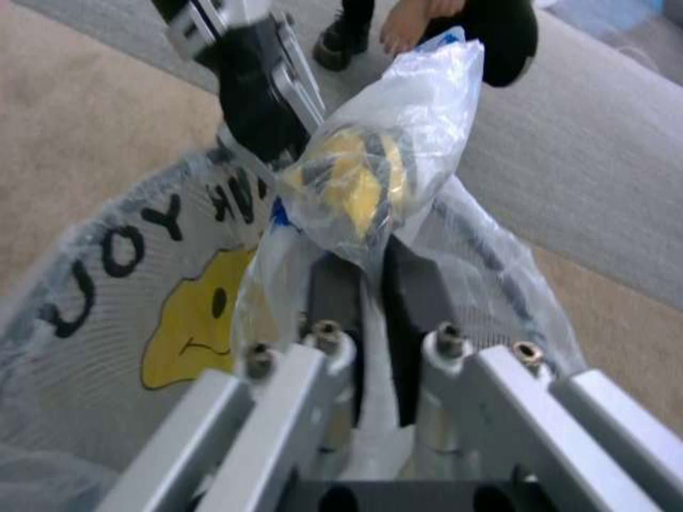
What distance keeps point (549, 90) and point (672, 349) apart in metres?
1.04

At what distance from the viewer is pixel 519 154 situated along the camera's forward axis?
112.8cm

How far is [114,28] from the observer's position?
793 millimetres

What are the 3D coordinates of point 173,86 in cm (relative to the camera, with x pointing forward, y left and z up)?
(75.6, 37.8, 28.4)

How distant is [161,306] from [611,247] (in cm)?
121.1

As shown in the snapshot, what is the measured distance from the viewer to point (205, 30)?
128 millimetres

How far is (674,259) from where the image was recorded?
1.07 m

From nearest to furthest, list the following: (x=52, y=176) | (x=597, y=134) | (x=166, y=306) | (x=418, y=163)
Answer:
1. (x=418, y=163)
2. (x=166, y=306)
3. (x=52, y=176)
4. (x=597, y=134)

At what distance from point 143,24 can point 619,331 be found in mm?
1287

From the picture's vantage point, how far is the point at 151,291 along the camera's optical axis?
172 millimetres

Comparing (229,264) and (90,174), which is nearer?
(229,264)

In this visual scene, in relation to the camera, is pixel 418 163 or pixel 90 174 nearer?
pixel 418 163

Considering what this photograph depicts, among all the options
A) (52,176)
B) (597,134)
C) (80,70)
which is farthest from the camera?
(597,134)

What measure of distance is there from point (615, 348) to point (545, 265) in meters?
0.20

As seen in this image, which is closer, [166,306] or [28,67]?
[166,306]

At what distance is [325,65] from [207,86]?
1.194 feet

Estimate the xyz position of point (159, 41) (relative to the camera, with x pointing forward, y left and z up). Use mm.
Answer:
(815, 445, 388)

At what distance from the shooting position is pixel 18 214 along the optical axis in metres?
0.51

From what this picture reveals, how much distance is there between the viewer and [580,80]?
5.788 ft

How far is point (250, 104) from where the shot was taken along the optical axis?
0.448 ft

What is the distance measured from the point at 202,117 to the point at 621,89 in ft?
7.57

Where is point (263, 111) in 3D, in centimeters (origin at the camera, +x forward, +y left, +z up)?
(13.8, 3.2, 4.4)

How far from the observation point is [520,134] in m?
1.21
